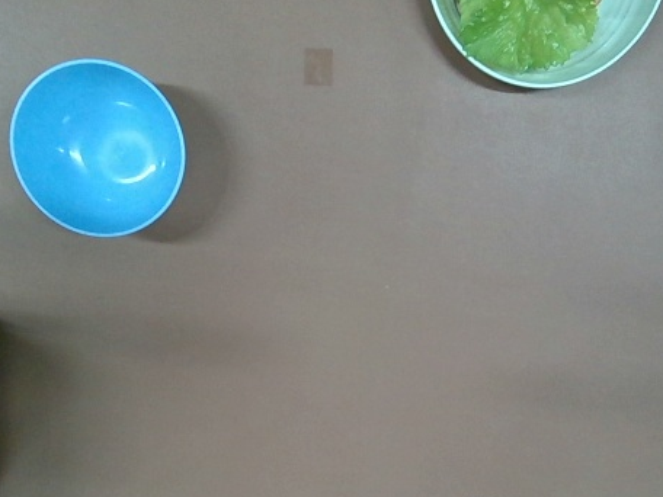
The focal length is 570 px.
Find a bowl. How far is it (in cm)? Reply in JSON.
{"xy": [96, 140], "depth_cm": 47.8}
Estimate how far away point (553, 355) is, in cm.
54.6
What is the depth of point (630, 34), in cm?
46.8
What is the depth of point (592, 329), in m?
0.542
